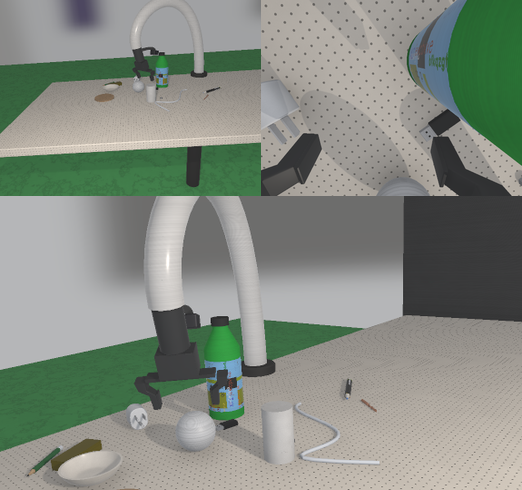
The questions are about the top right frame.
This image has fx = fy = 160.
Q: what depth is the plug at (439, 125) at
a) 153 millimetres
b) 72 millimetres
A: a)
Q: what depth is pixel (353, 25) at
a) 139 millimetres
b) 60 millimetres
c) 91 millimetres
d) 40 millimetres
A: a)
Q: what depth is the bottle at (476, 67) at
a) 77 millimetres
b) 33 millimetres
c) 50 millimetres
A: b)
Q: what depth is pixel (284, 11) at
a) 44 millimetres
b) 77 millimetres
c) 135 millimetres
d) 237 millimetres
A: c)
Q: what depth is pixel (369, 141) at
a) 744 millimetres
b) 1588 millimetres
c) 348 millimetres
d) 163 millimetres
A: d)
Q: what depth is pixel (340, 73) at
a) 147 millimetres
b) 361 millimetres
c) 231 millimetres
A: a)
